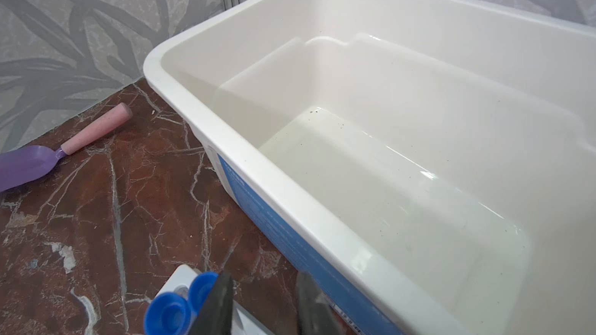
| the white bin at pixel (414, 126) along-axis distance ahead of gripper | 8.0 in |
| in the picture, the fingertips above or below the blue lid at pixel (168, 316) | above |
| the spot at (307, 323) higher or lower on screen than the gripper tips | lower |
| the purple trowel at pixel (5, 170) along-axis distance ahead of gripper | 9.0 in |
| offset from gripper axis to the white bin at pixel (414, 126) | right 7.0 in and down 1.4 in |
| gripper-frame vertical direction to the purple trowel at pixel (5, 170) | down |
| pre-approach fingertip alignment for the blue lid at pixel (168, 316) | left 1.5 in and down 0.9 in |
